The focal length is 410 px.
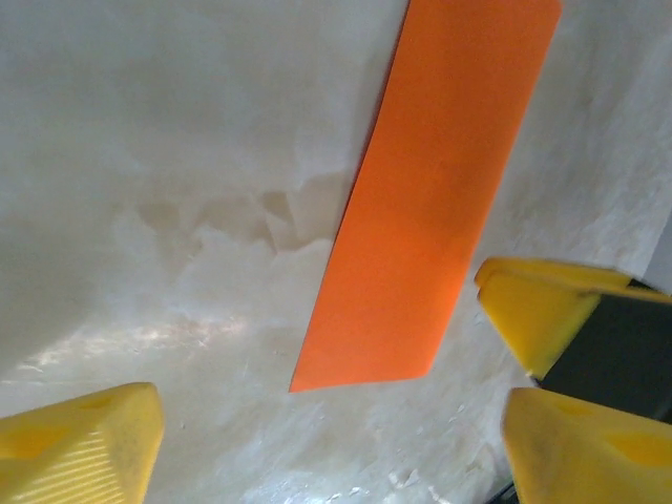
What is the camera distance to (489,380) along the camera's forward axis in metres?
0.305

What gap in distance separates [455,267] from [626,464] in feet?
0.530

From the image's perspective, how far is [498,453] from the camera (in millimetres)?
378

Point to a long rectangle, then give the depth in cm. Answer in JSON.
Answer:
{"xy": [441, 189], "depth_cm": 18.7}

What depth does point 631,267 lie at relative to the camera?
48.7 cm

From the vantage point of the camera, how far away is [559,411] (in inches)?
3.02

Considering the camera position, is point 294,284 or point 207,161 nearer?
point 207,161

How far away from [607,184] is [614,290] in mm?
248

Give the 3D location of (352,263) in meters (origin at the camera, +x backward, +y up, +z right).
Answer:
(-0.164, -0.003, 0.009)

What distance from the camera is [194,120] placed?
0.352 feet

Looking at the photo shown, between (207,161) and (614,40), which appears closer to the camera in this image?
(207,161)

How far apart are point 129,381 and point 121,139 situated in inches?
2.70

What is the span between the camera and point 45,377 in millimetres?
104

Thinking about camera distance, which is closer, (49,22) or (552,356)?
(49,22)

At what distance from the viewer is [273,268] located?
0.140 m

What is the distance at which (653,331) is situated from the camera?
12.1cm

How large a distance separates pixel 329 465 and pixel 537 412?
0.488 feet

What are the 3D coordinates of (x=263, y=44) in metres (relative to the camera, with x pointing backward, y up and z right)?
(-0.112, 0.058, -0.018)
